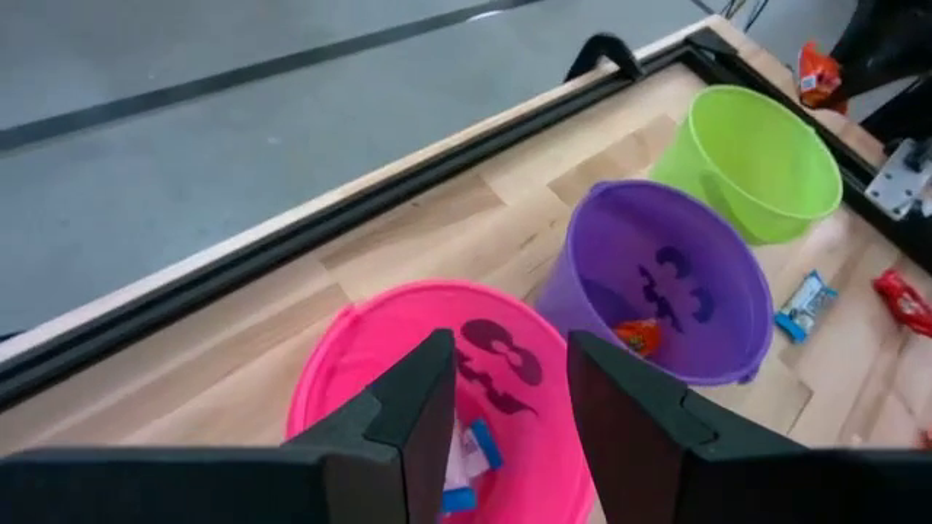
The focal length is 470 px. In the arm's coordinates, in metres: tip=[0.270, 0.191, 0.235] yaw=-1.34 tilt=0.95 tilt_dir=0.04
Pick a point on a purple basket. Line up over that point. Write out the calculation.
Purple basket: at (656, 262)
Spot straight below the gripper: (396, 490)
Gap right in the picture ≈ 0.188 m
Gap up in the picture ≈ 0.164 m
Picture right, in the arm's axes = (cos(yaw), sin(yaw)) = (cos(-1.34), sin(-1.34)) = (0.229, -0.973)
Picture up, in the arm's axes = (-sin(yaw), cos(yaw)) = (0.973, 0.229)
Move = gap right × picture right + gap up × picture up = 0.188 × (0.229, -0.973) + 0.164 × (0.973, 0.229) = (0.203, -0.145) m
Target = tip + move = (0.270, 0.191) + (0.203, -0.145) = (0.473, 0.046) m
Distance to move = √(0.203² + (-0.145)²) = 0.249 m
Lined up before moving (within 0.02 m)? 0.249 ≥ 0.02, so no
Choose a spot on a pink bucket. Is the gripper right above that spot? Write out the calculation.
Pink bucket: at (513, 390)
Spot straight below the gripper: (396, 490)
Gap right in the picture ≈ 0.065 m
Gap up in the picture ≈ 0.055 m
Picture right, in the arm's axes = (cos(yaw), sin(yaw)) = (cos(-1.34), sin(-1.34)) = (0.229, -0.973)
Picture up, in the arm's axes = (-sin(yaw), cos(yaw)) = (0.973, 0.229)
Move = gap right × picture right + gap up × picture up = 0.065 × (0.229, -0.973) + 0.055 × (0.973, 0.229) = (0.068, -0.051) m
Target = tip + move = (0.270, 0.191) + (0.068, -0.051) = (0.338, 0.140) m
Distance to move = √(0.068² + (-0.051)²) = 0.085 m
Lined up (within 0.02 m)? 0.085 ≥ 0.02, so no
